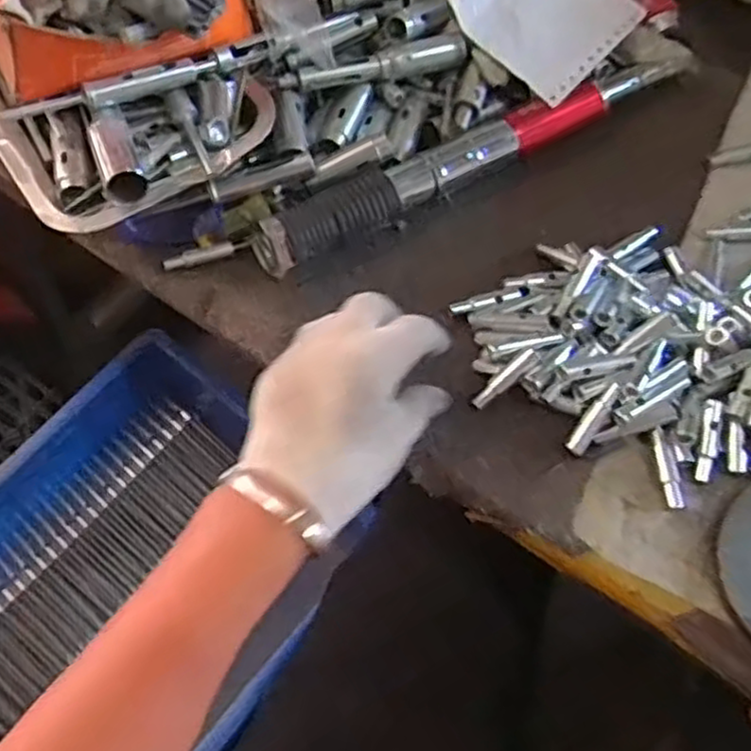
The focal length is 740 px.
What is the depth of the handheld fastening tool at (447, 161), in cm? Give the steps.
Opposite edges: (256, 262), (678, 62)
Actual size parallel to the image plane: about 34.5 cm
Apparent size = sqrt((678 - 256)^2 + (262 - 62)^2) = 467 px
Depth = focal length * actual size / apparent size = 740 * 34.5 / 467 = 54.7 cm
